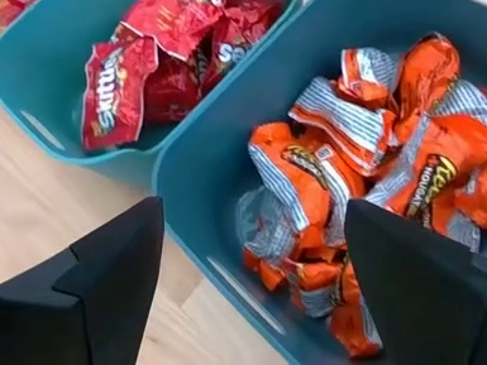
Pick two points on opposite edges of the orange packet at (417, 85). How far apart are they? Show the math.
Actual span ≈ 2.3 cm
Edges: (403, 73), (437, 101)
Span in pixels = √((437 - 403)² + (101 - 73)²) = 44 px
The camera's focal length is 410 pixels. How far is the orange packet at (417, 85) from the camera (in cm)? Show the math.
Depth = focal length × actual span / span in pixels = 410 × 2.3 / 44 = 21.4 cm
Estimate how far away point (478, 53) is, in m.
0.236
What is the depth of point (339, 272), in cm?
19.0
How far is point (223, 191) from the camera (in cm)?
24.0
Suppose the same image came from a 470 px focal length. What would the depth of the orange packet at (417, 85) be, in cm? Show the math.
Depth = focal length × actual span / span in pixels = 470 × 2.3 / 44 = 24.6 cm
